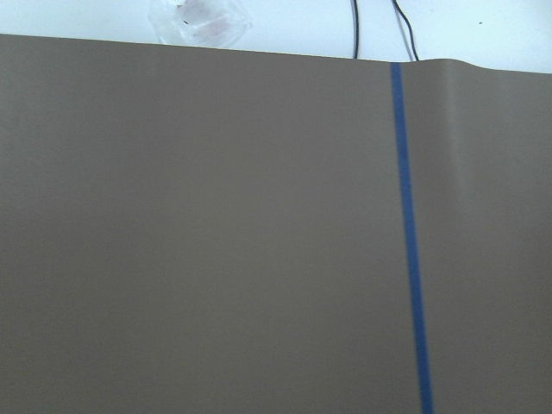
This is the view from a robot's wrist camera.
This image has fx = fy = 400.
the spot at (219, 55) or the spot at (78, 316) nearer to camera the spot at (78, 316)
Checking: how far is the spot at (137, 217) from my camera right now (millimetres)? around 347 mm
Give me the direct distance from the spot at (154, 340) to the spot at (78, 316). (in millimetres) around 66 mm
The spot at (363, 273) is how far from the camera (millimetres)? around 345 mm
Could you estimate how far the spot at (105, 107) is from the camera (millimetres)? around 369 mm
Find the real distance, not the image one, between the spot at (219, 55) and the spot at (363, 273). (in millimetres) around 245 mm
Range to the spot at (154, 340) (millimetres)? around 327 mm
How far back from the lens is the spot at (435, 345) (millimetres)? around 338 mm
